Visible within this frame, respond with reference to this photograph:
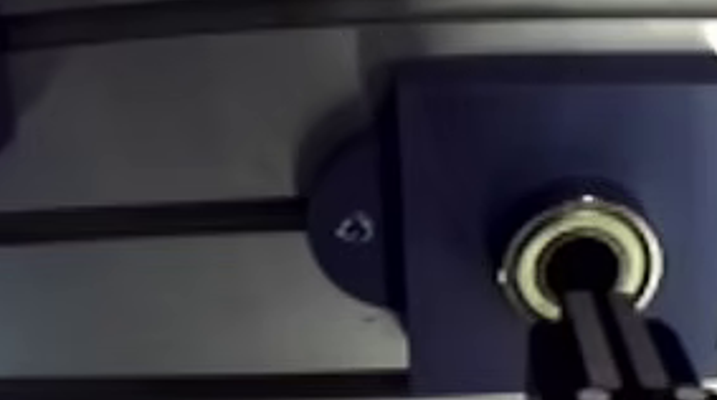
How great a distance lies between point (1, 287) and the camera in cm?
24.6

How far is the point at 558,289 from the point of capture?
0.661ft

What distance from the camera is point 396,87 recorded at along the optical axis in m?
0.199

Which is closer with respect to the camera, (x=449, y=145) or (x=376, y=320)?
(x=449, y=145)

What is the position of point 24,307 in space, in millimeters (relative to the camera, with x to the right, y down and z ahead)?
(-89, 28, 248)

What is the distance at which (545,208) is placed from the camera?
0.650 ft

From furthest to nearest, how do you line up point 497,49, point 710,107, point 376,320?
point 376,320 → point 497,49 → point 710,107

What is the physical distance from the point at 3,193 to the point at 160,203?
0.041 m

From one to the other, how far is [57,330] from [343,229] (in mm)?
86

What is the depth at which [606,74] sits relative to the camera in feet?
0.658

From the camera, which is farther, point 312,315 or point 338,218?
point 312,315

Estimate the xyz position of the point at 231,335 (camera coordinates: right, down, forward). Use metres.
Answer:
(-0.033, 0.035, 0.248)

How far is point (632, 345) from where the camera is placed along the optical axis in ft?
0.494

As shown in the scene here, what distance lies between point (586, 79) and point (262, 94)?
0.074m

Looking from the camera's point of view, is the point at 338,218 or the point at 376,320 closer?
the point at 338,218

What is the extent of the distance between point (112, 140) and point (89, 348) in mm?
60

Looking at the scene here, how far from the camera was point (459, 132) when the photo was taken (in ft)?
0.653

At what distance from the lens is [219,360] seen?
252 millimetres

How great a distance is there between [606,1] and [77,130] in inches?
5.03

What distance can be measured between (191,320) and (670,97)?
0.429 ft

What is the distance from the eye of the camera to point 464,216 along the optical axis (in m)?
0.205

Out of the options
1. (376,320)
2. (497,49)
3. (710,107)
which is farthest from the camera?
(376,320)

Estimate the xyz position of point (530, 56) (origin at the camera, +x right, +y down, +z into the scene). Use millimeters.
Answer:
(38, -32, 212)
